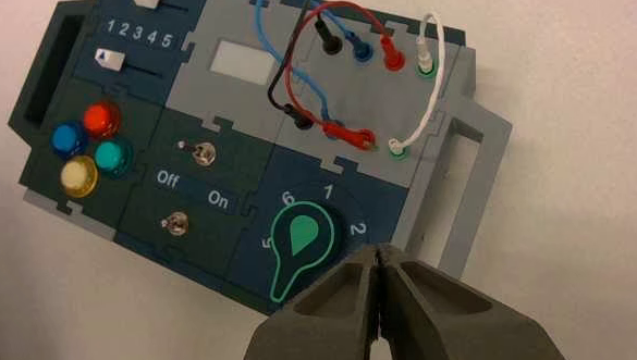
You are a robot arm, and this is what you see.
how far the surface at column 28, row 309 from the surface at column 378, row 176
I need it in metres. 0.409 m
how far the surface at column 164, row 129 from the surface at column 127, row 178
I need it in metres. 0.048 m
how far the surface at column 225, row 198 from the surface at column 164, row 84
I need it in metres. 0.108 m
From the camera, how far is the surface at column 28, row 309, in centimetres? 49.2 cm
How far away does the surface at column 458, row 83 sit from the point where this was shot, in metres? 0.293 m
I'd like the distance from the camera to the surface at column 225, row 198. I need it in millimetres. 337 mm
